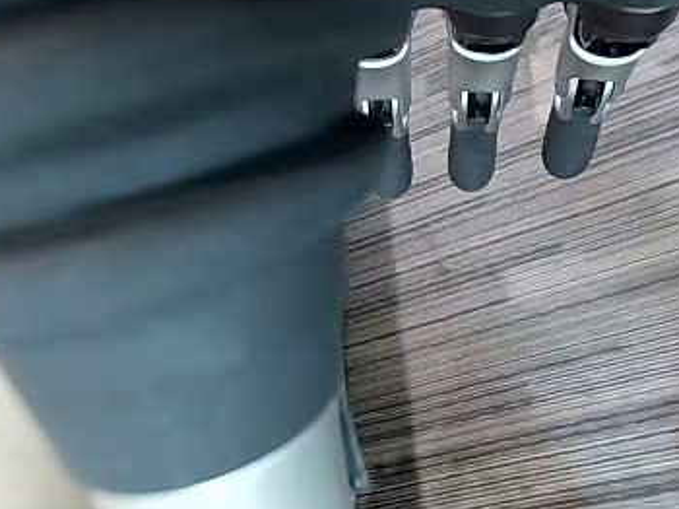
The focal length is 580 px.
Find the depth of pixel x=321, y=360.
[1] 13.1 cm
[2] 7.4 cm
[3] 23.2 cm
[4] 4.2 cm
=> [2] 7.4 cm
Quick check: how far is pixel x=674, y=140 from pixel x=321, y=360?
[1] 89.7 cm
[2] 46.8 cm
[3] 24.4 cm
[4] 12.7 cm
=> [2] 46.8 cm
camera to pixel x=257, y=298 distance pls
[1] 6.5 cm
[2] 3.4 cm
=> [1] 6.5 cm
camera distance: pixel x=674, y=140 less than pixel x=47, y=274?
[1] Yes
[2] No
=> [2] No
